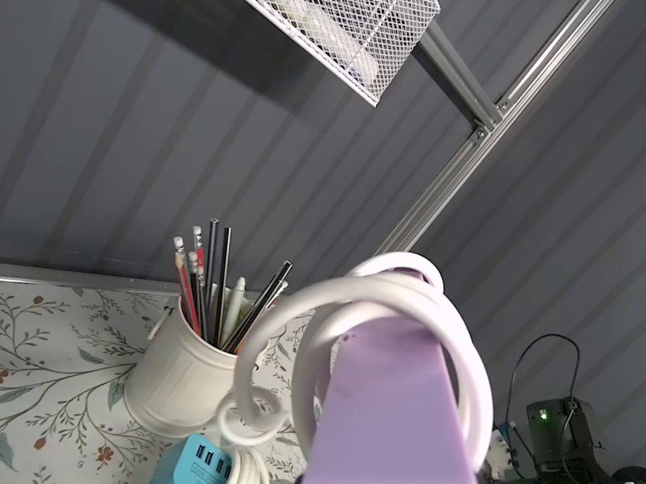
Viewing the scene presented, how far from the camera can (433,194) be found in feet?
2.61

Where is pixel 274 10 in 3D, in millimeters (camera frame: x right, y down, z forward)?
(-32, -159, 325)

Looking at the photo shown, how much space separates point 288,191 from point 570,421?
1.484ft

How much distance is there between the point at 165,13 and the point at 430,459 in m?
0.45

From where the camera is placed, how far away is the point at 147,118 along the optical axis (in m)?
0.47

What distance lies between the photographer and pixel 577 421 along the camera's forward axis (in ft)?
1.28

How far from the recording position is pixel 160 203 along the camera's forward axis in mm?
545

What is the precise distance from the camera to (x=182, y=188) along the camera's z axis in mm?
544

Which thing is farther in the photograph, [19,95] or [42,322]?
[42,322]

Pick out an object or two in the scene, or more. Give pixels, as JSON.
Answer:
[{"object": "purple power strip", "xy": [389, 466]}]

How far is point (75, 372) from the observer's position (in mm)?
427

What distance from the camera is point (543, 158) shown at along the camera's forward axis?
2.263ft

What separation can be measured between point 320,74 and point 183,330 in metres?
0.32

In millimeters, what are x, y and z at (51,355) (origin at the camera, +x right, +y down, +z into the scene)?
(-246, 100, 428)

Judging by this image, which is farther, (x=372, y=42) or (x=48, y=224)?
(x=48, y=224)

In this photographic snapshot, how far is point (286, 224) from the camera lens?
0.67 meters

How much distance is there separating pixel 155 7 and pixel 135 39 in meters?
0.03

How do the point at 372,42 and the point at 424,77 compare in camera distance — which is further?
the point at 424,77
